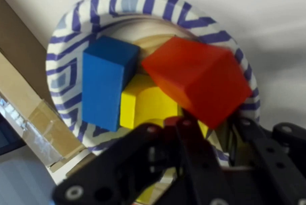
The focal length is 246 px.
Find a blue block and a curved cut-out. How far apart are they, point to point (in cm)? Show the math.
Blue block: at (102, 89), depth ≈ 15.2 cm
Curved cut-out: at (154, 105), depth ≈ 15.2 cm
Gap in the image plane ≈ 3.4 cm
Depth gap = 15.2 − 15.2 = 0.0 cm
Total distance = √(gap in the image plane² + depth gap²) = √(3.4² + 0.0²) = 3.4 cm
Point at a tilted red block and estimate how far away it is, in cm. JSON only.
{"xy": [218, 87], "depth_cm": 11.6}
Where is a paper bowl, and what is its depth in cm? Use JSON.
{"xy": [127, 2], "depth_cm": 11.3}
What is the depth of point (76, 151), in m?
0.23
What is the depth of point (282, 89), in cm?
15.5
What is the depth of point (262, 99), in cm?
16.5
